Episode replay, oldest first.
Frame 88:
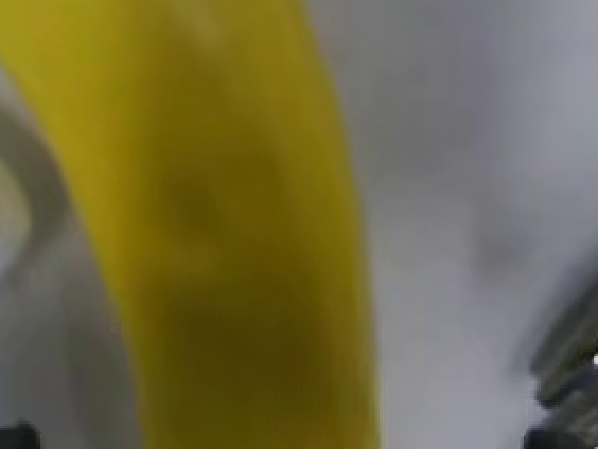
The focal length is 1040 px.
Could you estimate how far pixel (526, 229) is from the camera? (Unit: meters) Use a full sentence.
The depth of pixel (526, 229) is 0.169 m.

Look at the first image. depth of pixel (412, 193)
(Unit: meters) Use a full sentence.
The picture puts pixel (412, 193) at a depth of 0.164 m.

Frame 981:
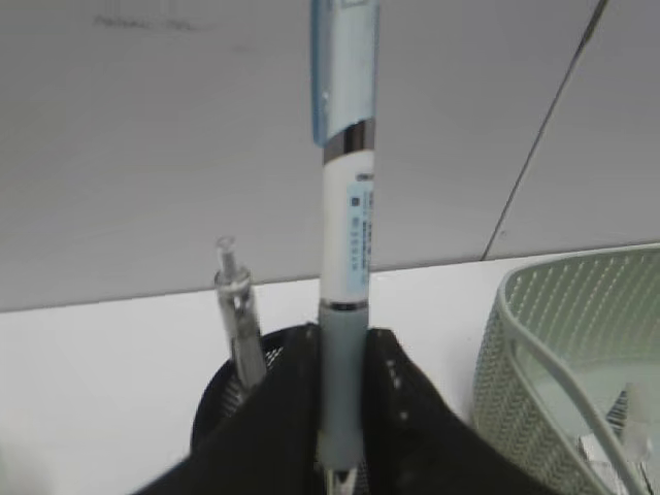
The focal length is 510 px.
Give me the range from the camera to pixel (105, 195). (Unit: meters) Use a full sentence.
Pixel (105, 195) lies at roughly 0.264 m from the camera.

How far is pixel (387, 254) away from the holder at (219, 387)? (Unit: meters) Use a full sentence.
From pixel (387, 254) to the holder at (219, 387) it is 0.221 m.

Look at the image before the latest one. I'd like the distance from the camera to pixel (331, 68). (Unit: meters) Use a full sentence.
From the lens, pixel (331, 68) is about 0.153 m away.

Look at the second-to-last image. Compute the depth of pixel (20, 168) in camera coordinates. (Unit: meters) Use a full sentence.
Pixel (20, 168) is at a depth of 0.152 m.

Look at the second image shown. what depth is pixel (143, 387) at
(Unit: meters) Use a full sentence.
The camera's distance to pixel (143, 387) comes out to 0.259 m.

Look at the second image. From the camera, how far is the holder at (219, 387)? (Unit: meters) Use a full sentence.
From the lens, the holder at (219, 387) is about 0.156 m away.

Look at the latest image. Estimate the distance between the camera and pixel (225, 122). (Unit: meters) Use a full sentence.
Judging by eye, pixel (225, 122) is 0.261 m from the camera.

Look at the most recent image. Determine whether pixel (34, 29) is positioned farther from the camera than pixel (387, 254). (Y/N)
N

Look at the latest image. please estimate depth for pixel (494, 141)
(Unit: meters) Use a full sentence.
The depth at pixel (494, 141) is 0.326 m.

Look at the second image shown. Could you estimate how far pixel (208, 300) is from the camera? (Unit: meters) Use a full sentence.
Pixel (208, 300) appears at a camera distance of 0.312 m.

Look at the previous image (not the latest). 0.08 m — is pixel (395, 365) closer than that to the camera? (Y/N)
N

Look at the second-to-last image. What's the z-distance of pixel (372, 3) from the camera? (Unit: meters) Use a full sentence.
The camera sees pixel (372, 3) at a depth of 0.151 m.

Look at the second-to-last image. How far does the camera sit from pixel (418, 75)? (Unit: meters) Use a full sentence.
Pixel (418, 75) appears at a camera distance of 0.156 m.

